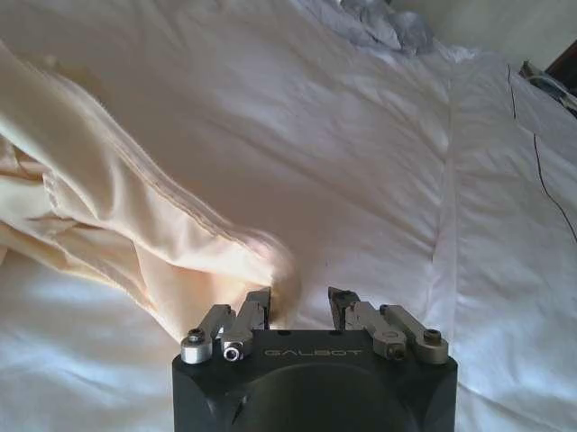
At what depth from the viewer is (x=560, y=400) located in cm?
32.2

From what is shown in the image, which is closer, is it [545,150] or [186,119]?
[186,119]

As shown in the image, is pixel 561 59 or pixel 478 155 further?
pixel 561 59

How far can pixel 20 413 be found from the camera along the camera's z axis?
207 millimetres

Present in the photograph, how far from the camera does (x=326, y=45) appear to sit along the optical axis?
77.5 centimetres

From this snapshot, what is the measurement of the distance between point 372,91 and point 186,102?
39.2 centimetres

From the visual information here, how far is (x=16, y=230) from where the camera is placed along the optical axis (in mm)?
257

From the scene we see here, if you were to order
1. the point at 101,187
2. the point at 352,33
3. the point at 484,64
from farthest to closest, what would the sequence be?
the point at 484,64, the point at 352,33, the point at 101,187

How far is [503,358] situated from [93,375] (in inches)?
13.88

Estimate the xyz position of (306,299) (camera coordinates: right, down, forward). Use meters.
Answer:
(0.021, 0.076, 0.330)

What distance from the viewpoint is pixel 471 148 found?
25.40 inches

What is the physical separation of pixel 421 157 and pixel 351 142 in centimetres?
14.8

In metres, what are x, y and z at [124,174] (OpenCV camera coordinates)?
(-0.123, -0.034, 0.273)

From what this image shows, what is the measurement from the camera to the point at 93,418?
21.9 cm

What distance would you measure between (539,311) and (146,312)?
401 mm

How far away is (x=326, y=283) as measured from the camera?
0.348 meters

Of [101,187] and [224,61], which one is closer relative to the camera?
[101,187]

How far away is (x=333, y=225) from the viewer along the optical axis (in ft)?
1.336

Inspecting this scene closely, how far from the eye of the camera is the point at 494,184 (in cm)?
56.3

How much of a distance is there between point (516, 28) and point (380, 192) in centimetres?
318.0

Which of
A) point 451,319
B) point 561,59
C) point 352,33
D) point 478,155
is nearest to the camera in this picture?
point 451,319

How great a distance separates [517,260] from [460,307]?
0.132m

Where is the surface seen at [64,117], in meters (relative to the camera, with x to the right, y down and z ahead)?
(-0.173, -0.080, 0.275)
